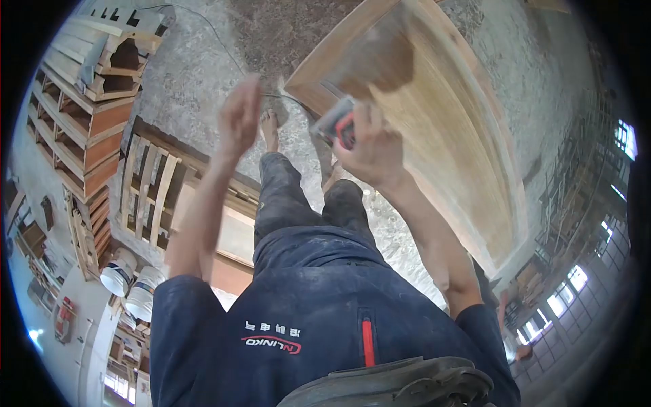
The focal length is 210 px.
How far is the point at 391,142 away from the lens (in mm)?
296

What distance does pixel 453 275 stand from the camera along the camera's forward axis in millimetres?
278

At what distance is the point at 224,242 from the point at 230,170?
1.03 m

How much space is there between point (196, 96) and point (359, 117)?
104.7 cm

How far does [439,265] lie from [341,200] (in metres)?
0.47

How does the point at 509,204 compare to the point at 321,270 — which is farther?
the point at 509,204

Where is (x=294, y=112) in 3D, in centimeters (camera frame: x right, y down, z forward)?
(-15.5, -50.8, 101.6)

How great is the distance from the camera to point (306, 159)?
1183 millimetres

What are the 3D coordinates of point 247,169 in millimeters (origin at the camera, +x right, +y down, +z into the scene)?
(-449, -231, 1155)

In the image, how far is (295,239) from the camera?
0.47 meters

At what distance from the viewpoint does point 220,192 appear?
1.015 feet

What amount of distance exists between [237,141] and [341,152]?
0.17m

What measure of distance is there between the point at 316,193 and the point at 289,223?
791 millimetres

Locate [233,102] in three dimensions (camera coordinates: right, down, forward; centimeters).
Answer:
(-14.5, -17.1, 28.3)

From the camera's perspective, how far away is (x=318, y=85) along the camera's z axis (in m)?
0.38

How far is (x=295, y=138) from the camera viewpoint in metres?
1.11

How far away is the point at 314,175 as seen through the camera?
4.050 feet

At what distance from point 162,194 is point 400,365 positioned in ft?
4.48

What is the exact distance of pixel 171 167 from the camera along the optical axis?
3.060 feet
